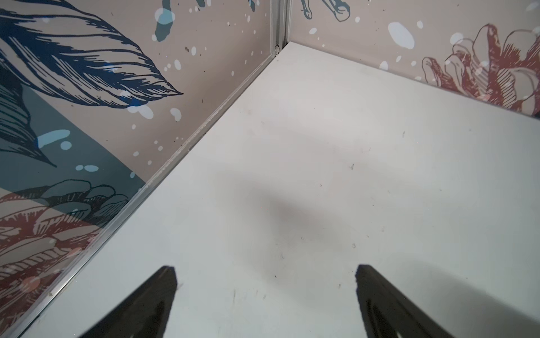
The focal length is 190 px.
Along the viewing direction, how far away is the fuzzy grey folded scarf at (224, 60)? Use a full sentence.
This photo doesn't show any fuzzy grey folded scarf.
Based on this photo, what's the distance between pixel (268, 322) and pixel (443, 189)? Use a full sentence.
From pixel (268, 322) to pixel (443, 189) it is 288 millimetres.
If I'm looking through this camera, how far away is the side wall at (87, 131)? Use a full sentence.
Along the camera's viewing axis, the side wall at (87, 131) is 235 millimetres out.
